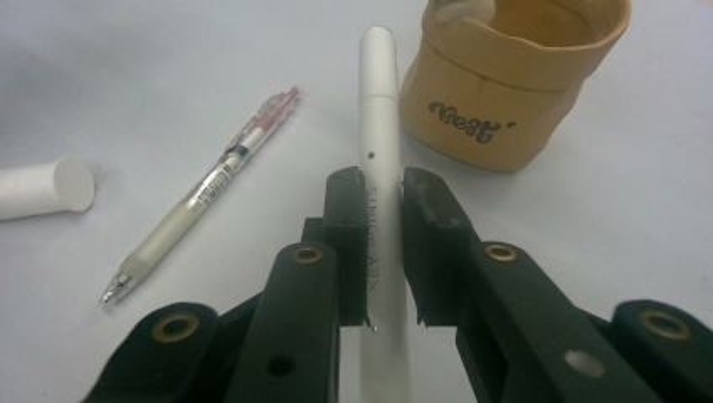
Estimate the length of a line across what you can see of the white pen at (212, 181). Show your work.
True size: about 14.5 cm
Endpoints: (105, 303), (295, 89)
Size in the image = sqrt((295 - 105)^2 + (303 - 89)^2) = 286 px
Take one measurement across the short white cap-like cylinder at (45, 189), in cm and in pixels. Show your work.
True size: about 2.3 cm
Endpoints: (43, 164), (48, 213)
Size in the image = sqrt((48 - 43)^2 + (213 - 164)^2) = 49 px
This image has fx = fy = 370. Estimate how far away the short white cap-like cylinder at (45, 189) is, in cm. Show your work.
Distance = focal length * true size / size in the image = 370 * 2.3 / 49 = 17.4 cm
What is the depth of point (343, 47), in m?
0.247
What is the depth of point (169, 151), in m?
0.203
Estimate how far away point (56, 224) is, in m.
0.180
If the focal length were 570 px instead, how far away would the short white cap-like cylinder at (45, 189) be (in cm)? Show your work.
Distance = focal length * true size / size in the image = 570 * 2.3 / 49 = 26.8 cm
